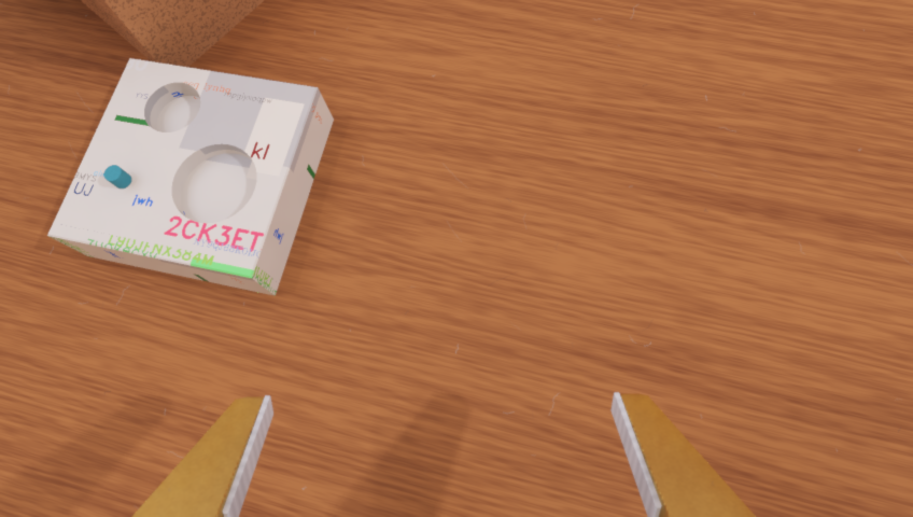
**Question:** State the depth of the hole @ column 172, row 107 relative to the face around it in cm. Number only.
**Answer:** 0.8

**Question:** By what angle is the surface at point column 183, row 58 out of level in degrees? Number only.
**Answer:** 90

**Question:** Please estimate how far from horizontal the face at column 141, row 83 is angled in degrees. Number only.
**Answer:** 0

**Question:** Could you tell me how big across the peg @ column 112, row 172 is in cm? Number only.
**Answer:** 0.6

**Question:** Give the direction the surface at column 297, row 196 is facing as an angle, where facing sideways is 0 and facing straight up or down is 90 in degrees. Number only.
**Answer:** 0

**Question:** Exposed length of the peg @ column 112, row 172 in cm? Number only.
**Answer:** 0.6

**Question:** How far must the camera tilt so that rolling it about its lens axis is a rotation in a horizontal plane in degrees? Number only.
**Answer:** 20

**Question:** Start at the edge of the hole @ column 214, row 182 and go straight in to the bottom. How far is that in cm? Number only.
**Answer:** 0.6

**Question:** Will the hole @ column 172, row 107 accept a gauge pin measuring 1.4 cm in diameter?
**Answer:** yes

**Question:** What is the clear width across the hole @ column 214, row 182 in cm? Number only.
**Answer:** 2.9

